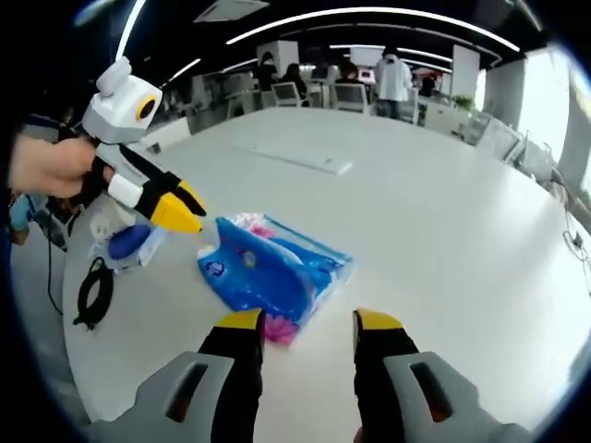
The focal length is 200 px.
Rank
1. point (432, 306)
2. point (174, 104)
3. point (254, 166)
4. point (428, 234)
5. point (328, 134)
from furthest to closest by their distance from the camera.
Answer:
point (174, 104)
point (328, 134)
point (254, 166)
point (428, 234)
point (432, 306)

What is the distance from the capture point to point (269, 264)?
0.17 metres

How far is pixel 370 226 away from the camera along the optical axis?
23.0 centimetres

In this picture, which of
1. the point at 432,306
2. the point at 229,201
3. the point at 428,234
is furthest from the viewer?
the point at 229,201

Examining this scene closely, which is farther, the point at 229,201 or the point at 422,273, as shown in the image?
the point at 229,201

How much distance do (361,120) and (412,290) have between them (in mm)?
700

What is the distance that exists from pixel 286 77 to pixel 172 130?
1.93 m

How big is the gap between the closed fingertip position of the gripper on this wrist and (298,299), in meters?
0.03

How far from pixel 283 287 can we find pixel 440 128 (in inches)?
118.84

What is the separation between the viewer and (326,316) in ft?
0.50

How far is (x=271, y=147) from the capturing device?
1.468 feet

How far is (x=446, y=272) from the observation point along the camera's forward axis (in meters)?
0.17

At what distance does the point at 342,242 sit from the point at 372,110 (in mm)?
2696

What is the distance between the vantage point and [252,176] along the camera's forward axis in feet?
1.11

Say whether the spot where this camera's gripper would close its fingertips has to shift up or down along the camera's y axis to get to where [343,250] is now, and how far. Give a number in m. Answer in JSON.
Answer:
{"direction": "up", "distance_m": 0.028}

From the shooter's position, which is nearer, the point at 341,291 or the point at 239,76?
the point at 341,291

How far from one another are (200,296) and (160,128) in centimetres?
216.3

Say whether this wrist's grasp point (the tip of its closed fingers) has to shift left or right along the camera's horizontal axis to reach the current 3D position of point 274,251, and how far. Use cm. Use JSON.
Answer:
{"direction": "left", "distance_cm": 3.8}

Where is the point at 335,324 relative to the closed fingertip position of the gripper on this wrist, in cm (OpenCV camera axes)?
(1.3, 2.7, 1.9)

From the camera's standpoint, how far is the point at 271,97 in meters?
2.77

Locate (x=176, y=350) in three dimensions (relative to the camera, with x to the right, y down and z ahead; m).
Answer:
(-0.118, 0.114, 0.122)

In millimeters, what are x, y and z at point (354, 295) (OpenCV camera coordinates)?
(43, 64, 165)

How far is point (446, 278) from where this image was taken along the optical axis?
0.543 feet

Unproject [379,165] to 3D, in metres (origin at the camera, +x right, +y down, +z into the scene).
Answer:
(0.143, -0.117, 0.354)

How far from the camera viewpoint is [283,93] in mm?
2520

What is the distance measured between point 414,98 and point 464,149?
2.19 metres

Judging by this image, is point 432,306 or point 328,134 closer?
point 432,306
